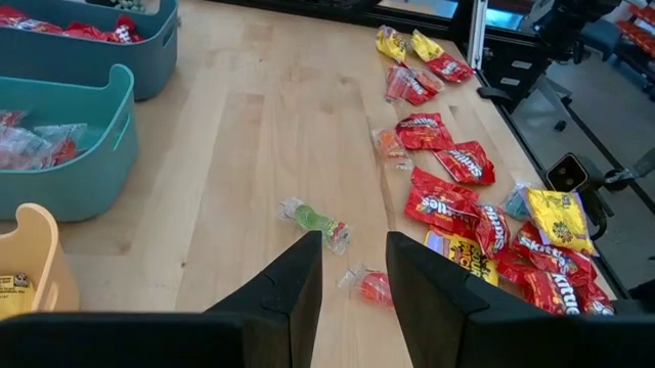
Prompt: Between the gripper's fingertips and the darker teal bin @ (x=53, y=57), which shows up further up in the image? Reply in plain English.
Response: In the image, the darker teal bin @ (x=53, y=57) appears further up.

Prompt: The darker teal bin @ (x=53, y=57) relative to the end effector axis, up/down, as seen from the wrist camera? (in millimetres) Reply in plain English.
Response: Go 65 millimetres up.

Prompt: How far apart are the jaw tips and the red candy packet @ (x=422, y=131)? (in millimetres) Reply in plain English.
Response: Around 359 millimetres, I'd say.

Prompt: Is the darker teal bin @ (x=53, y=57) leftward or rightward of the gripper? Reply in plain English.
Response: The answer is left.

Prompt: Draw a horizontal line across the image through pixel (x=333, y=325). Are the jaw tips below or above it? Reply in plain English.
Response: In the image, the jaw tips are above pixel (x=333, y=325).

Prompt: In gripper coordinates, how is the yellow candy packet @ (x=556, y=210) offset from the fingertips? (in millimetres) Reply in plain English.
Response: The TCP reaches the yellow candy packet @ (x=556, y=210) after a tool-frame translation of 241 millimetres right, 94 millimetres down and 240 millimetres forward.

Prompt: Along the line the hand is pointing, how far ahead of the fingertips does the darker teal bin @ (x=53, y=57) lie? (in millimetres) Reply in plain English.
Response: The darker teal bin @ (x=53, y=57) is 261 millimetres ahead.

